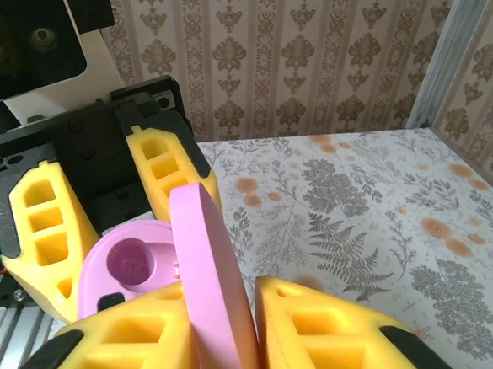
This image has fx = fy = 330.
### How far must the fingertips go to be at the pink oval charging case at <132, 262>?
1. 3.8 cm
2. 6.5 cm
1. 3.8 cm

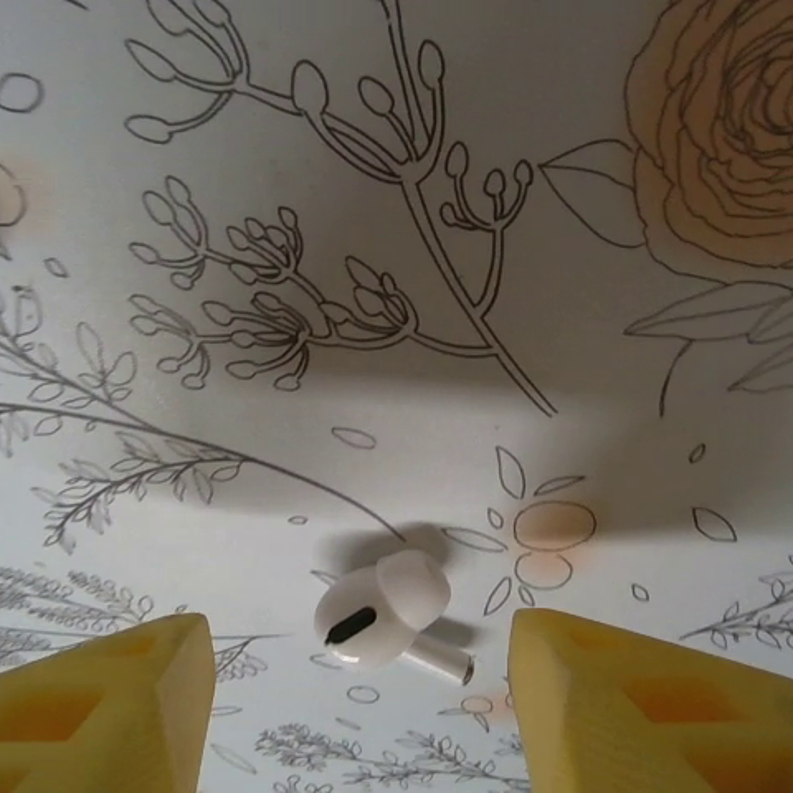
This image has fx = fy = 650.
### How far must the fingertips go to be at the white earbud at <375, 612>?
1.0 cm

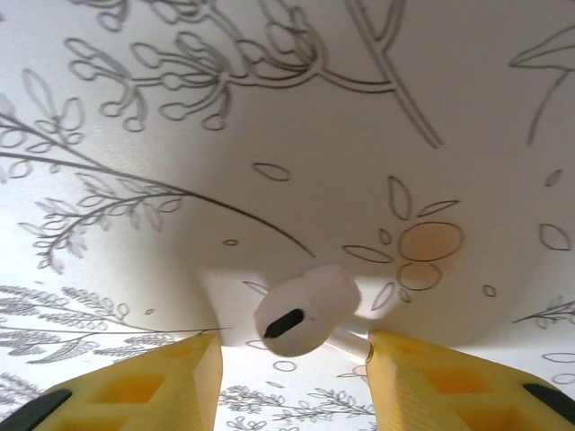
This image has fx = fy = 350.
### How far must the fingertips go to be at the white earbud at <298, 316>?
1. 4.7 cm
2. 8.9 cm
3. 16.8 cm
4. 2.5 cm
4. 2.5 cm

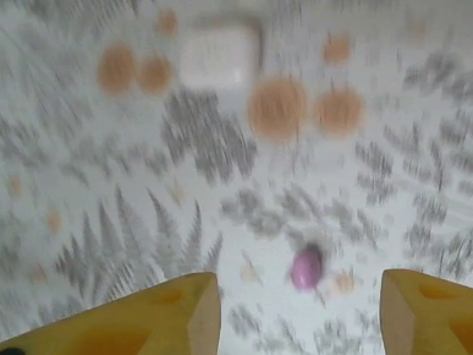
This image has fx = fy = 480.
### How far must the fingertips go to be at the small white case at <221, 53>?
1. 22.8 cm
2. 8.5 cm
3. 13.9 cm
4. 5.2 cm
1. 22.8 cm

